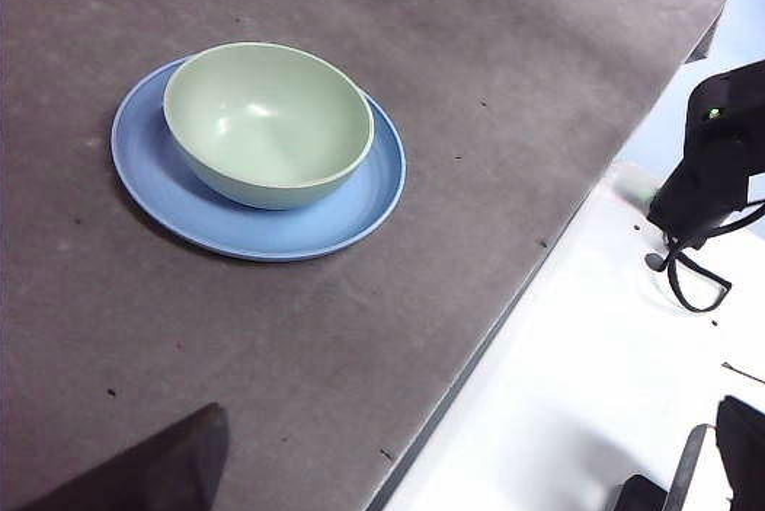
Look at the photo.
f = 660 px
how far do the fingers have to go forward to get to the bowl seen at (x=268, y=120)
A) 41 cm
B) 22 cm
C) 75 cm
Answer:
A)
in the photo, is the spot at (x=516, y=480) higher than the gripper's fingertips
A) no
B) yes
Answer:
A)
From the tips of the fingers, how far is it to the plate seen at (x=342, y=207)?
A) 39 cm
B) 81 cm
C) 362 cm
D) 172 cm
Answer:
A)
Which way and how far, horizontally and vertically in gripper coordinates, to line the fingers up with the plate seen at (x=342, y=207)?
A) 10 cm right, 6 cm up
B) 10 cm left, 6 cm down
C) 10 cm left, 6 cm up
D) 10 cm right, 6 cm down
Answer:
B)
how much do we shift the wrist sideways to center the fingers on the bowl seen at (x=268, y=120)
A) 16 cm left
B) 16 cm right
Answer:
A)
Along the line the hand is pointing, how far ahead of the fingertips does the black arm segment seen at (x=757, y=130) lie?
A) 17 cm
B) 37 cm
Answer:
B)
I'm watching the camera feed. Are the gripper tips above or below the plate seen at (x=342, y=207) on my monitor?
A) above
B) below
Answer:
B)
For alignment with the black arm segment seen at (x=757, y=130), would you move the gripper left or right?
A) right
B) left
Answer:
A)
